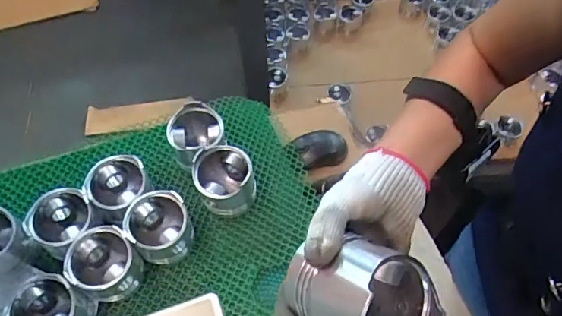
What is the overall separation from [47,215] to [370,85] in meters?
1.14

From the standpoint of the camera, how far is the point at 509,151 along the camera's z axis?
1.43 metres

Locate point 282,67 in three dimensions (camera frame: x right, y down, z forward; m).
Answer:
(0.004, -0.283, 1.476)

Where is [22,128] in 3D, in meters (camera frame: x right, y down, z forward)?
(-0.857, -0.097, 1.572)

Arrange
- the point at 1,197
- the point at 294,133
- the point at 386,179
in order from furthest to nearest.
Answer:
the point at 294,133, the point at 1,197, the point at 386,179

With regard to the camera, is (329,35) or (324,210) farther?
(329,35)

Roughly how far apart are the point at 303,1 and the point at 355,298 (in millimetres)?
1545

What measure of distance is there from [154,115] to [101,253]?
1194 millimetres

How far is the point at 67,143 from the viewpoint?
160.9cm

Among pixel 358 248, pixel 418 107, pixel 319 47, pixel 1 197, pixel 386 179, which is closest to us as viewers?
pixel 358 248

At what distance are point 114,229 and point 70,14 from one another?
6.058 ft

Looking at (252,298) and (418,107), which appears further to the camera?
(252,298)

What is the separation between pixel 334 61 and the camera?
163.4 centimetres

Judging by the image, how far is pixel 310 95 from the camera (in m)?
1.57

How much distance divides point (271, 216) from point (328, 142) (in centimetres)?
18.6

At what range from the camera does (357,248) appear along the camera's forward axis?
0.32 m

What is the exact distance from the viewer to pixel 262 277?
23.87 inches

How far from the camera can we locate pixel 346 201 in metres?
0.34

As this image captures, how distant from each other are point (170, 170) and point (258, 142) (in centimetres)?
13.6

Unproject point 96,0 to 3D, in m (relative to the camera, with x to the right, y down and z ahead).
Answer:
(-0.823, -0.702, 2.110)

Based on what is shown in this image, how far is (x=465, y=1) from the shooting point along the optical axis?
5.503 ft

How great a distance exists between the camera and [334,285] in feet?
1.02

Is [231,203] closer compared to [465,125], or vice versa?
[465,125]
